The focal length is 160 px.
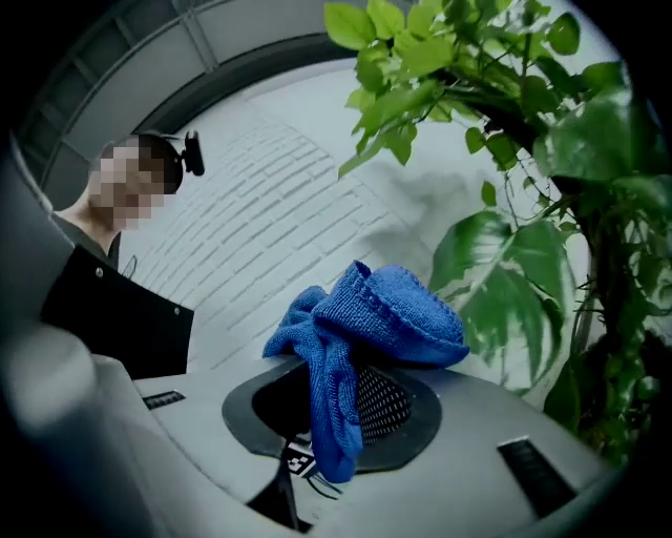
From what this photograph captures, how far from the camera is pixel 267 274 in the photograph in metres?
0.446

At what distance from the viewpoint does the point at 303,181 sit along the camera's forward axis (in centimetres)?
51.5

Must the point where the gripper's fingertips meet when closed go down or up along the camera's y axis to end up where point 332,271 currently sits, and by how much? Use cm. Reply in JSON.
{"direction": "up", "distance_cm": 4.7}

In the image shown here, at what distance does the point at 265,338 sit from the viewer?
0.405 m

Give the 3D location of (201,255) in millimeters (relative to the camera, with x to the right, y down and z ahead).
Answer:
(-497, -51, 479)

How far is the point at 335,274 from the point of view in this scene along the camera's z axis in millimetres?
432

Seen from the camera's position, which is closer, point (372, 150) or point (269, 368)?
point (269, 368)

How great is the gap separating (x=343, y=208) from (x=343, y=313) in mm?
451

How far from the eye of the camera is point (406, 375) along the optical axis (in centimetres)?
6.3

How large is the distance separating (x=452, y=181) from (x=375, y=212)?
0.357 meters

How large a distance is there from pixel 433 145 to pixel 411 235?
489mm

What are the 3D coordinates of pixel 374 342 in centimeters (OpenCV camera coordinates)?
(1.9, 3.7, 7.6)

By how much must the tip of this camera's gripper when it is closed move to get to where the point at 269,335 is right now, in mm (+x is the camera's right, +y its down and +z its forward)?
(-181, 132, 300)

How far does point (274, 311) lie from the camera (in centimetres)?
42.0

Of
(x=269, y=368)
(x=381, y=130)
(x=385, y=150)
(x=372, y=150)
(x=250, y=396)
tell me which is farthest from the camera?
(x=385, y=150)

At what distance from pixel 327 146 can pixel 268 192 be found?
30.6 centimetres

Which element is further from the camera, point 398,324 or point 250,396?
point 398,324

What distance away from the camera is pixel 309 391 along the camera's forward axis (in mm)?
83

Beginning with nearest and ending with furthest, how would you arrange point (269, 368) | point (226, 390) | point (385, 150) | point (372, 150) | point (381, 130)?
point (269, 368)
point (381, 130)
point (372, 150)
point (226, 390)
point (385, 150)

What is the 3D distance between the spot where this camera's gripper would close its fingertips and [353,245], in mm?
367

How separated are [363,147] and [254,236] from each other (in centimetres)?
41.0

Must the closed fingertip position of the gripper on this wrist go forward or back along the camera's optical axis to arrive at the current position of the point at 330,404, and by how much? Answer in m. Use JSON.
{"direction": "back", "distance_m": 0.029}

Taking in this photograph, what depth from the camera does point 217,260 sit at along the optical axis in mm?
469

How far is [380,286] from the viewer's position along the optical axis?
8.4 centimetres

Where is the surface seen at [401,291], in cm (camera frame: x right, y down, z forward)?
(3.5, 1.2, 8.3)

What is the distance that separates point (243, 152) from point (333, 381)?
0.919 m

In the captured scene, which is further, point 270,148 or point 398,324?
point 270,148
